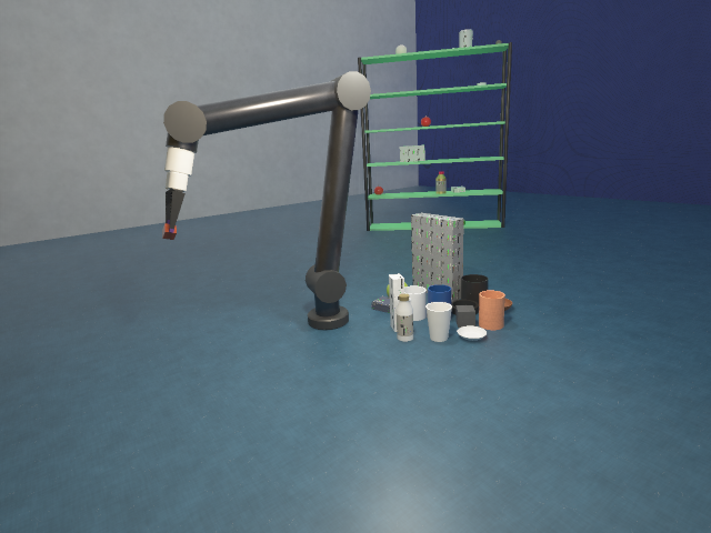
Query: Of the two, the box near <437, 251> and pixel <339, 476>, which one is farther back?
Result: the box near <437, 251>
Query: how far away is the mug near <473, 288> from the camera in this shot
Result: approx. 143 cm
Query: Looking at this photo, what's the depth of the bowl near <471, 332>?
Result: approx. 126 cm
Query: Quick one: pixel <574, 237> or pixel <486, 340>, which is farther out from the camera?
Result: pixel <574, 237>
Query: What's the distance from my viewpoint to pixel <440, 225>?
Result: approx. 148 cm
